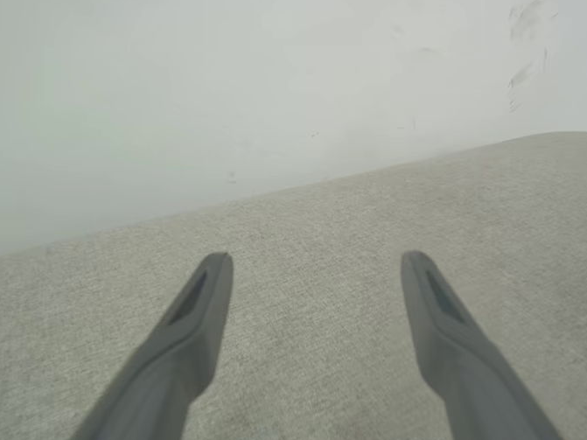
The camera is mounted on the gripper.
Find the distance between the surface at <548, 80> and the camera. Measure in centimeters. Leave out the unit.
66.7
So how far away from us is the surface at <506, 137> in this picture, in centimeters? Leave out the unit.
68.6
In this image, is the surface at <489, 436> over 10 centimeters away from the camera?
no
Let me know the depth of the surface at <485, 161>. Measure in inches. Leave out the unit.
16.4
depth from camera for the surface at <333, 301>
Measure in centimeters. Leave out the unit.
22.7
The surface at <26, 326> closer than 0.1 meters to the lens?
no
